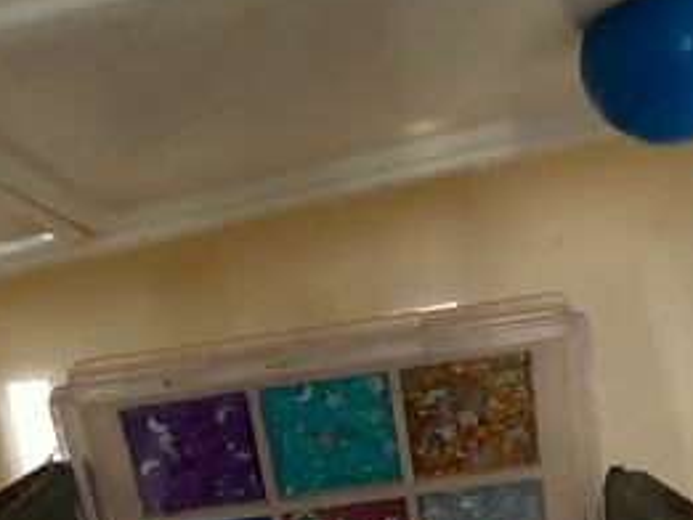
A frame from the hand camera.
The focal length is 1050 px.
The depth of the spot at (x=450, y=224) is 23.1 cm.
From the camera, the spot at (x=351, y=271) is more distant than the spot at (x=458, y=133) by 8.6 cm.
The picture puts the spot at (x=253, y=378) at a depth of 13.4 cm.
